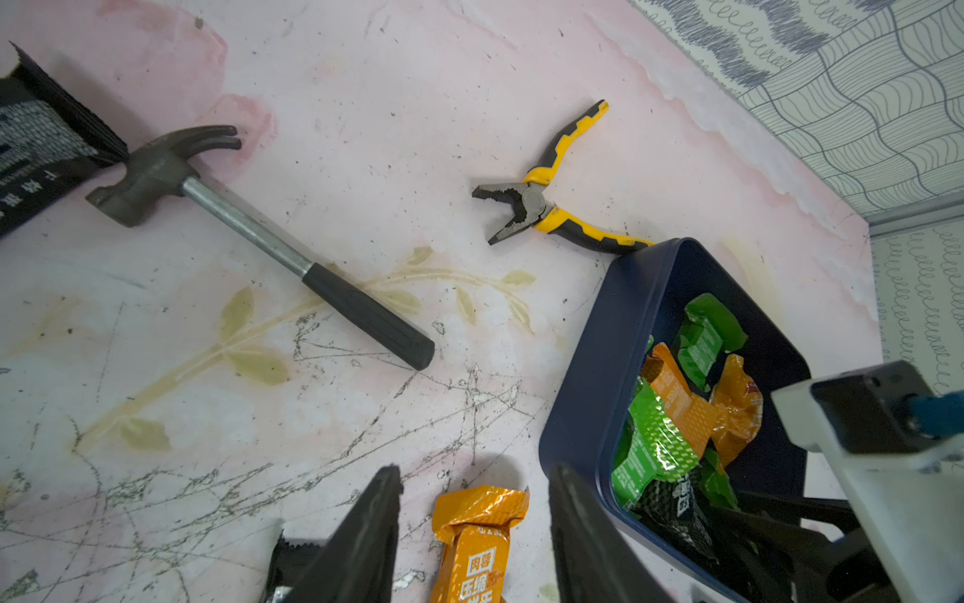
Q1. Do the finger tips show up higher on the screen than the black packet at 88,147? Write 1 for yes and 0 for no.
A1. 0.

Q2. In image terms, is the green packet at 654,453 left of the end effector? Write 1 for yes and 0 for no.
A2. 0

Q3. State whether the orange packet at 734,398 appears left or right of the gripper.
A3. From what I can see, right.

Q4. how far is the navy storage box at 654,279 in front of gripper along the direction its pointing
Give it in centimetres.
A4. Roughly 14.8 centimetres ahead of the tips.

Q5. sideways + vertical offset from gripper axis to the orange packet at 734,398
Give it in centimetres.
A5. It's 22.9 centimetres to the right and 12.4 centimetres down in the gripper's frame.

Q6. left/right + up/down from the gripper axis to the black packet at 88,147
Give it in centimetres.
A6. The in-plane displacement from the gripper axis to the black packet at 88,147 amounts to 16.2 centimetres to the left and 7.5 centimetres up.

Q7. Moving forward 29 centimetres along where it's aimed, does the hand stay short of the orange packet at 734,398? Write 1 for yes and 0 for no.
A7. 0

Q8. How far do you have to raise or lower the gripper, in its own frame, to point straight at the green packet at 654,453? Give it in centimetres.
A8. The TCP, moving up or down in the gripper's own frame to center on the green packet at 654,453, needs to go 9.0 centimetres down.

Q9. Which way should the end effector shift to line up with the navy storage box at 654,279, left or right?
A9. right

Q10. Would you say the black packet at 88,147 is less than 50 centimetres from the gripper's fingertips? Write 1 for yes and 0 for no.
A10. 1

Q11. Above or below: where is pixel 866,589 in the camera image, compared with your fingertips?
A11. Pixel 866,589 appears below the fingertips in the camera image.

